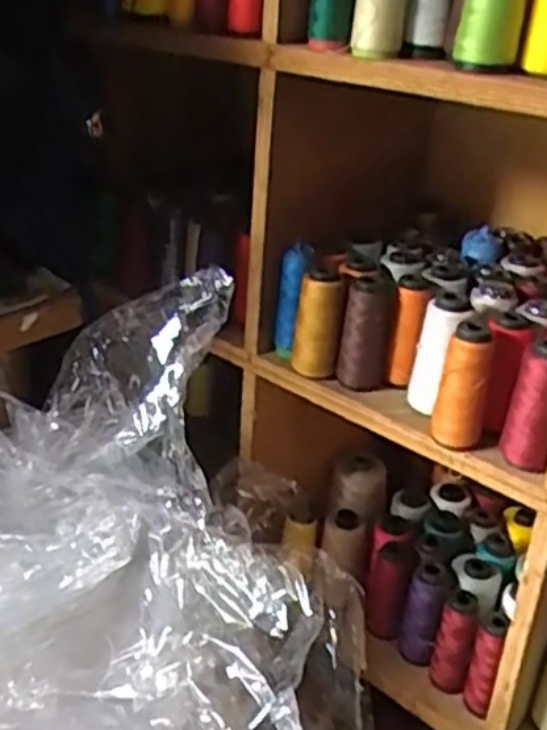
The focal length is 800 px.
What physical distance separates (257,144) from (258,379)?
260 mm

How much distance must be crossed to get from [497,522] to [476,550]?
60 millimetres

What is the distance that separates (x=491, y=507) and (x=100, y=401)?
1.664ft

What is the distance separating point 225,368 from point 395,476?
374mm

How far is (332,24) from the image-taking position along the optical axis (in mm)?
676

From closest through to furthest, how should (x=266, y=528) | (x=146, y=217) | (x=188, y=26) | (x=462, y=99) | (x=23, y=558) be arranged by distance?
(x=462, y=99), (x=23, y=558), (x=188, y=26), (x=266, y=528), (x=146, y=217)

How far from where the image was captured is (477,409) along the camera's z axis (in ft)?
2.35

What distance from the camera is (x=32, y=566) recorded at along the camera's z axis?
2.303 ft

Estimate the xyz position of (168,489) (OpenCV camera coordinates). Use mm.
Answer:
(-93, 111, 719)

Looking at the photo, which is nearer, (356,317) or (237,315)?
(356,317)

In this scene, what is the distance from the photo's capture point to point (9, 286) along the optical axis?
0.82 metres

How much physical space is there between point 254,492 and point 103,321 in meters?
0.28

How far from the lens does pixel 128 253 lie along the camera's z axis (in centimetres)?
101.9

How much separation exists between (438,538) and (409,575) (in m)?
0.07

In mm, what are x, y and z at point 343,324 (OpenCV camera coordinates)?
(69, -41, 802)

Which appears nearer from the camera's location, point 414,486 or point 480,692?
point 480,692

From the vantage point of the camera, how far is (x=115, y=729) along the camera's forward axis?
2.170ft

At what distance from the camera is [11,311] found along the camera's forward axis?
80.0 cm

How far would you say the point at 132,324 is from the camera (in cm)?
80.2

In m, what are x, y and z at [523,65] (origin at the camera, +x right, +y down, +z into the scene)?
(0.191, -0.229, 0.613)

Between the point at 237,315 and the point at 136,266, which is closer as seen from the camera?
the point at 237,315

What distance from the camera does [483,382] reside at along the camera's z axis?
0.70 meters

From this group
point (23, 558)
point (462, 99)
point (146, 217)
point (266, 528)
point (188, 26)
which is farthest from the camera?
point (146, 217)
